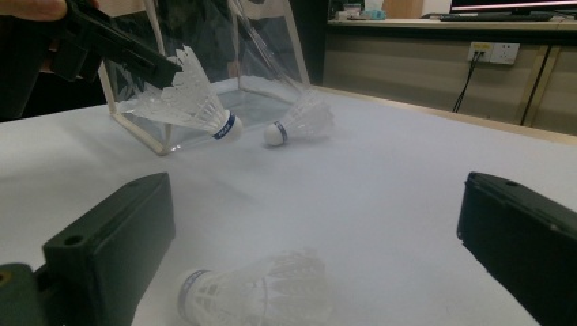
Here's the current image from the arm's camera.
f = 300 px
What margin of depth does the wall socket located at (494,52) have over the spot at pixel (438,215) (millimeters)? Answer in JSON.
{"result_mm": 965}
Give an estimate of the distance between the spot at pixel (438,215) and the wall socket located at (494,52). [millimeters] Answer in JSON.
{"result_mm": 1302}
the spot at pixel (206,246) further from lens than the spot at pixel (166,311)
Answer in JSON.
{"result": true}
Estimate the distance between the camera and the spot at pixel (219,203). [millimeters] Answer in JSON.
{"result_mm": 252}
The spot at pixel (293,110) — depth (millimeters)? Answer in JSON.
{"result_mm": 349}
Please report the distance between the lens and the spot at pixel (506,40). [millimeters] Answer in JSON.
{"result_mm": 1163}
